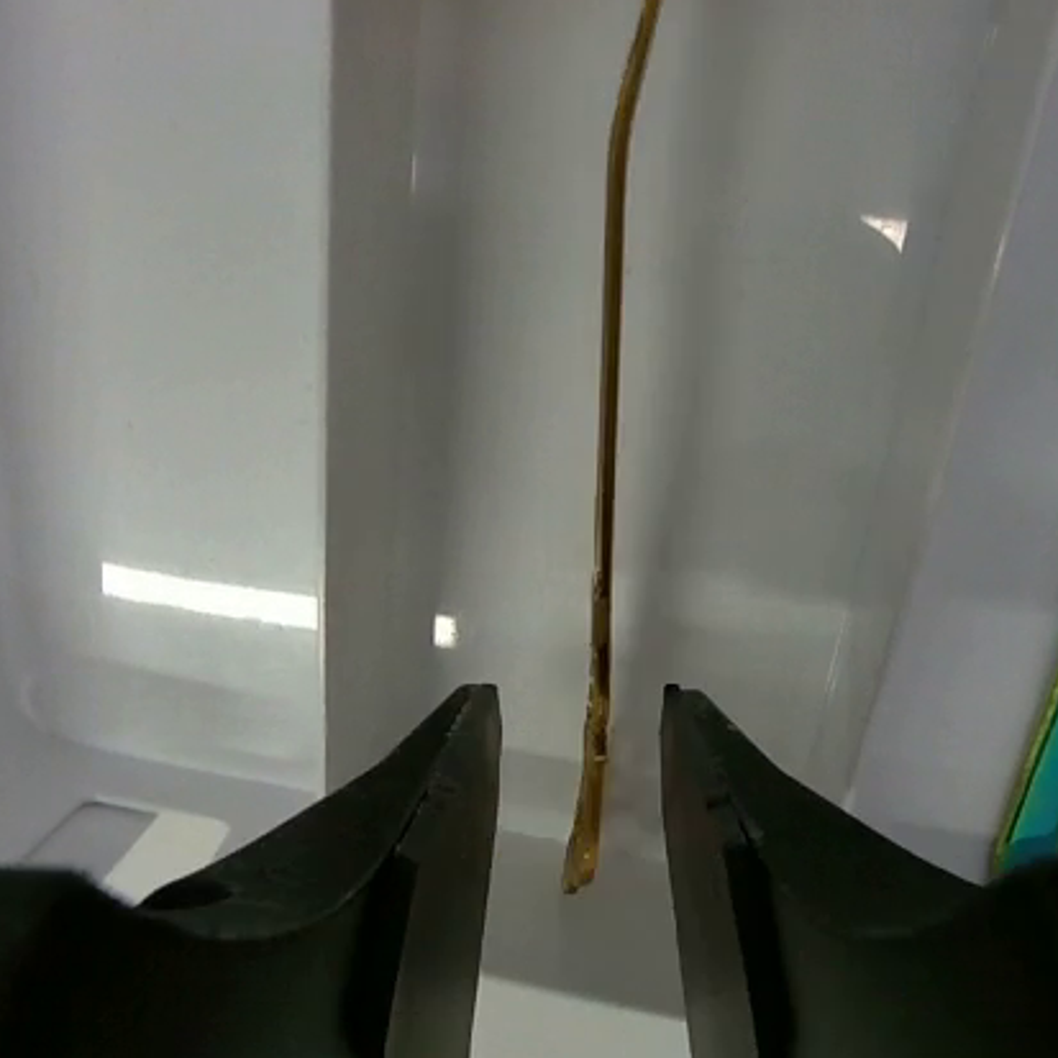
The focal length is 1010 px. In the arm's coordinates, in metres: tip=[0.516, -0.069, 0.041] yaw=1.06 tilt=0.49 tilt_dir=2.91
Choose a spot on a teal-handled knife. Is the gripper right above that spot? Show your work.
Teal-handled knife: at (1049, 787)
Going straight down, the gripper lands at: (601, 625)
Offset right in the image ~ 0.078 m
Offset up in the image ~ -0.026 m
Image right, in the arm's axes = (cos(yaw), sin(yaw)) = (cos(1.06), sin(1.06)) = (0.489, 0.872)
Image up, in the arm's axes = (-sin(yaw), cos(yaw)) = (-0.872, 0.489)
Move = offset right * image right + offset up * image up = 0.078 * (0.489, 0.872) + (-0.026) * (-0.872, 0.489) = (0.061, 0.055) m
Goal = tip + move = (0.516, -0.069) + (0.061, 0.055) = (0.577, -0.014) m
Length of the move = sqrt(0.061**2 + 0.055**2) = 0.082 m
Lined up (within 0.02 m)? 0.082 >= 0.02, so no
